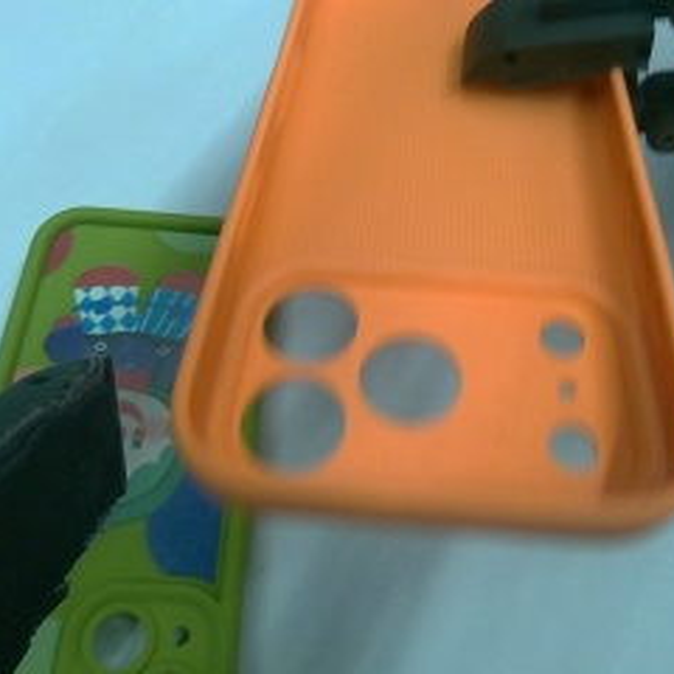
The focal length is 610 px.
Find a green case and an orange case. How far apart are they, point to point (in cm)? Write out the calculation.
Green case: at (147, 613), depth ≈ 14.9 cm
Orange case: at (445, 203), depth ≈ 12.0 cm
Gap in the image plane ≈ 11.7 cm
Depth gap = 14.9 − 12.0 = 2.9 cm
Total distance = √(gap in the image plane² + depth gap²) = √(11.7² + 2.9²) = 12.1 cm
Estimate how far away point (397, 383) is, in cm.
19.5
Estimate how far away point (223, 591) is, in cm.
15.4
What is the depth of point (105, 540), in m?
0.156
